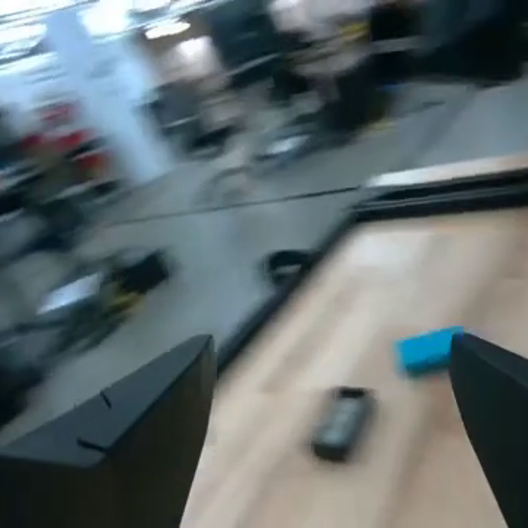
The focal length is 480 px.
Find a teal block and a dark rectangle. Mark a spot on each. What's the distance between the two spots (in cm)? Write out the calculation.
Teal block: pixel (427, 349), depth ≈ 40.0 cm
Dark rectangle: pixel (339, 420), depth ≈ 37.3 cm
Difference in the image plane ≈ 9.2 cm
Depth difference = 40.0 - 37.3 = 2.7 cm
Distance = sqrt(difference in the image plane^2 + depth difference^2) = sqrt(9.2^2 + 2.7^2) = 9.6 cm
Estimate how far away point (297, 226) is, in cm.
334.5
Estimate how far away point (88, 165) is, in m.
4.51
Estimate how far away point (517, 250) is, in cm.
49.9
